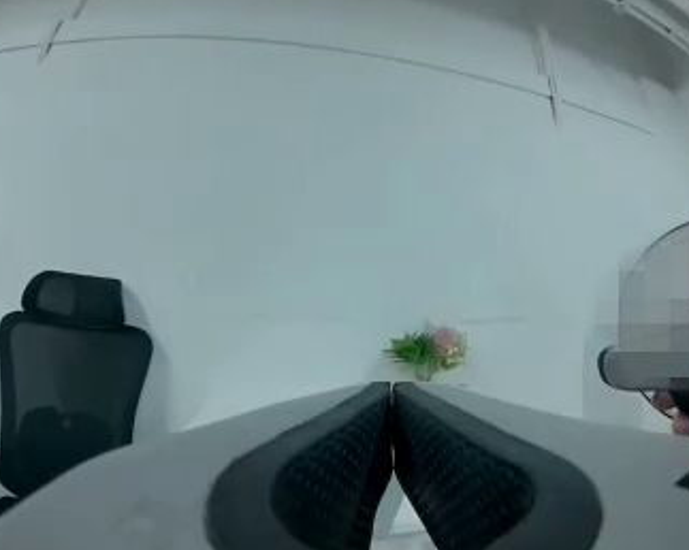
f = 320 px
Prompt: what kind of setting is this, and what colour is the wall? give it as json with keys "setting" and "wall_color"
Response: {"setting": "indoor room", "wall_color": "white"}

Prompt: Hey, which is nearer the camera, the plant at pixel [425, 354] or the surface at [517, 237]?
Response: the plant at pixel [425, 354]

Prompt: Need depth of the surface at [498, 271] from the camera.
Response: roughly 45.0 inches

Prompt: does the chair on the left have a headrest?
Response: yes, there's a headrest at the top of it.

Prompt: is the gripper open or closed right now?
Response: closed, tips touching or nearly so

